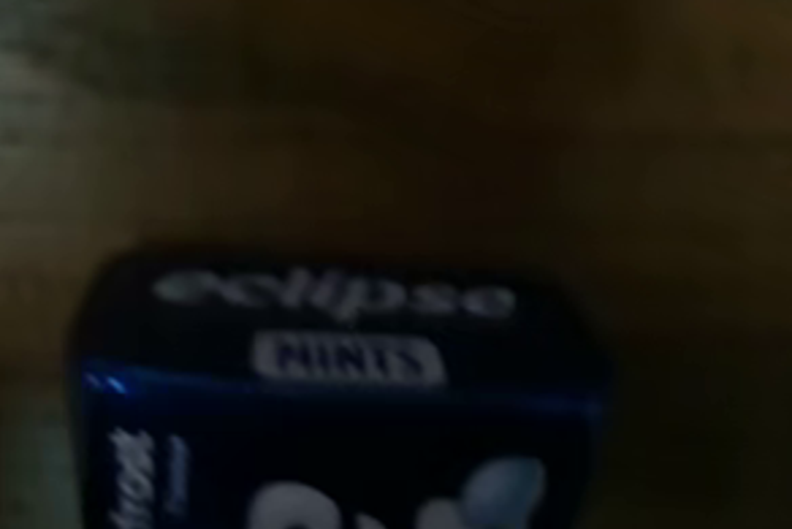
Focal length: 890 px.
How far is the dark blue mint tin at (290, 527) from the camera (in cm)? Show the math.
Real size ~ 3.6 cm
Edge pixels: (88, 527), (570, 527)
Size in pixels = 570 - 88 = 482 px
Distance from the camera = focal length * real size / size in pixels = 890 * 3.6 / 482 = 6.6 cm
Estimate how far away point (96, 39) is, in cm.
7.2
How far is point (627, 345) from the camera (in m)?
0.087
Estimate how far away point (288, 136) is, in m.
0.076
